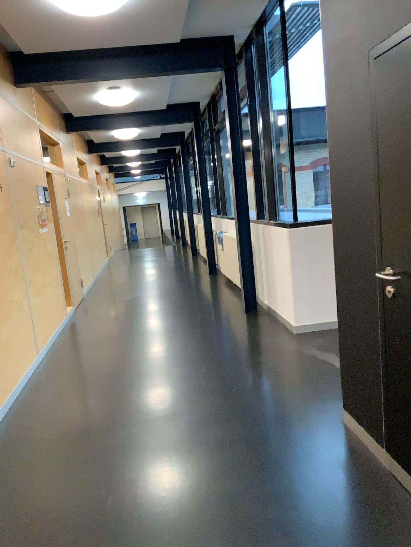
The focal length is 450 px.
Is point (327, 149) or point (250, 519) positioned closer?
point (250, 519)

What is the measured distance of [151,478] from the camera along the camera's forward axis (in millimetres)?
2387

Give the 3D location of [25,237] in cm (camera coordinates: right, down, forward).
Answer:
(-174, -30, 442)

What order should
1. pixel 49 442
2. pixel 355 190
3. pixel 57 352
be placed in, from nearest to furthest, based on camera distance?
pixel 355 190, pixel 49 442, pixel 57 352

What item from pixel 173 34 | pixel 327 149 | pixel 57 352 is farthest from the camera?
pixel 57 352

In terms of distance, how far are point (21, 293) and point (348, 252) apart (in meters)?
2.93

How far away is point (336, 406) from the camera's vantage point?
3002 millimetres

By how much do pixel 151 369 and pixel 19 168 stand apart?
2.34 metres

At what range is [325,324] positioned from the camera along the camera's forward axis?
451cm

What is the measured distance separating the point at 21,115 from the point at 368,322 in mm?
3999

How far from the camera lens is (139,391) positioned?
11.6 ft

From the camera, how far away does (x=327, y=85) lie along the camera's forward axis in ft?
7.64

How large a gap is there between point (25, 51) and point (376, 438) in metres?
4.53

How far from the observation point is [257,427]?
282 centimetres

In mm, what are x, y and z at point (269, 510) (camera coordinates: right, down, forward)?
(295, 1104, 2057)

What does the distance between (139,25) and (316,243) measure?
256cm

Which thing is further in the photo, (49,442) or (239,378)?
(239,378)

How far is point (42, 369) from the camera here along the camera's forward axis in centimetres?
420

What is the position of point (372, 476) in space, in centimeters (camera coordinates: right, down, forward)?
(83, 103, 223)

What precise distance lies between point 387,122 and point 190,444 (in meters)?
2.03

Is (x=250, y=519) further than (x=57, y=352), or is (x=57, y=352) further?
(x=57, y=352)

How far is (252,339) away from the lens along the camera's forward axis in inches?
180

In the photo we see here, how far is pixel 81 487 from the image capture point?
93.4 inches
